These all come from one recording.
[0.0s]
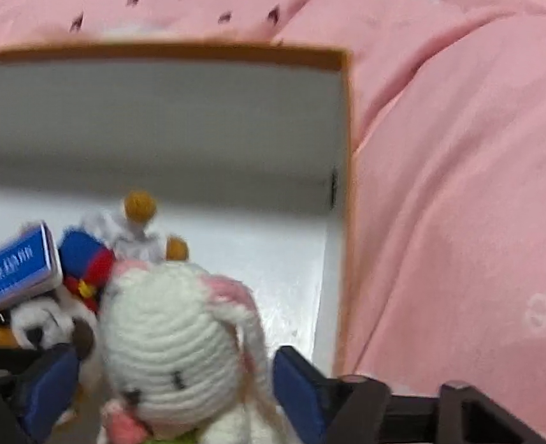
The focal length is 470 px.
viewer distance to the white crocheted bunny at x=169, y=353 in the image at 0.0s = 13 centimetres
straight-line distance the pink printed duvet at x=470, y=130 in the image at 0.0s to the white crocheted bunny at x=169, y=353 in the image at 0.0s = 20 centimetres
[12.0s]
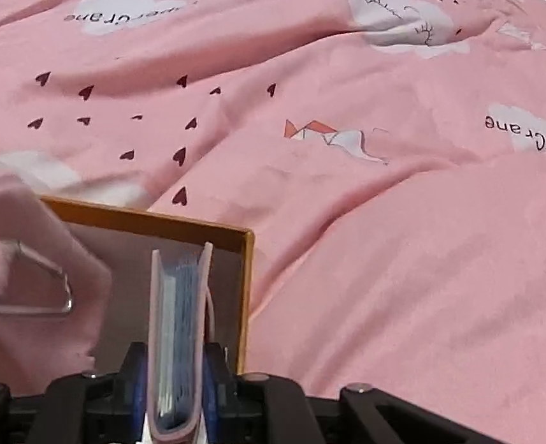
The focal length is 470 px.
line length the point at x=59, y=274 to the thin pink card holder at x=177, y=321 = 4 centimetres
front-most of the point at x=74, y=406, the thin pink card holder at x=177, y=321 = the point at x=74, y=406
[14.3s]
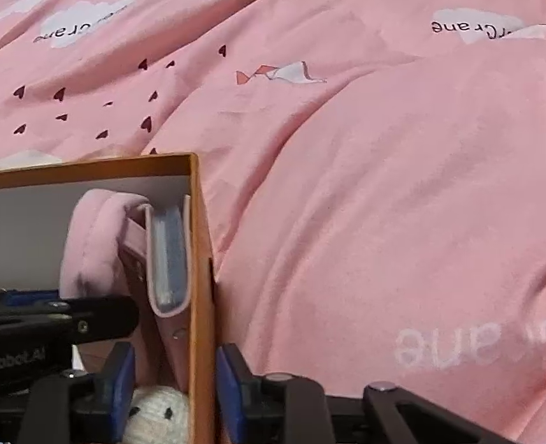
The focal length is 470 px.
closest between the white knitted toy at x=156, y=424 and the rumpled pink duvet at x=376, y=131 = the white knitted toy
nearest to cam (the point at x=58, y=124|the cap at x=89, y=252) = the cap at x=89, y=252
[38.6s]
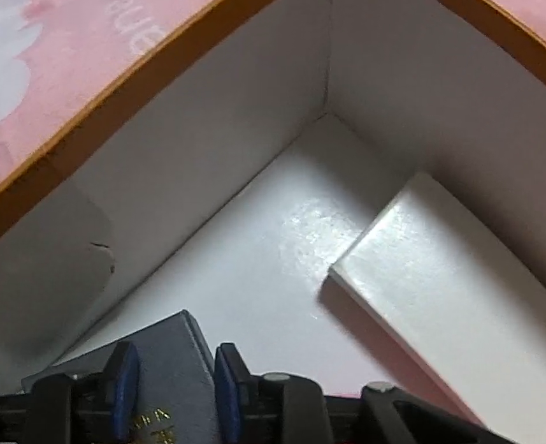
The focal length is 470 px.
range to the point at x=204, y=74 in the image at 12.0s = 44 centimetres
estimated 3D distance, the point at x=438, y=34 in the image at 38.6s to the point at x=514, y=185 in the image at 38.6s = 6 centimetres
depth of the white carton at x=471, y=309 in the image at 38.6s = 17 centimetres
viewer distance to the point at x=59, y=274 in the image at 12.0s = 14 centimetres
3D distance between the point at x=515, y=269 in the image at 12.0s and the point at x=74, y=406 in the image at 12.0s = 24 centimetres
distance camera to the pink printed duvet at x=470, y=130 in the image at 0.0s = 25 centimetres
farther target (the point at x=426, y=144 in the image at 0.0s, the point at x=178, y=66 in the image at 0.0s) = the point at x=426, y=144 in the image at 0.0s
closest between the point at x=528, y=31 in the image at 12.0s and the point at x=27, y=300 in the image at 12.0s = the point at x=27, y=300 in the image at 12.0s
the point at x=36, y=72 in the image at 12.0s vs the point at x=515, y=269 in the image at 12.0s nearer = the point at x=515, y=269 in the image at 12.0s
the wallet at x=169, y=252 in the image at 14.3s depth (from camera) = 21 centimetres
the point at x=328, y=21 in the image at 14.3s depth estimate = 52 centimetres
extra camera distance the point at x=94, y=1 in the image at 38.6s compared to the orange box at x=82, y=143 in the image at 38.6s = 10 centimetres
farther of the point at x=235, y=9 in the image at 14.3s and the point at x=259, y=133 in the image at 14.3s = the point at x=235, y=9 in the image at 14.3s
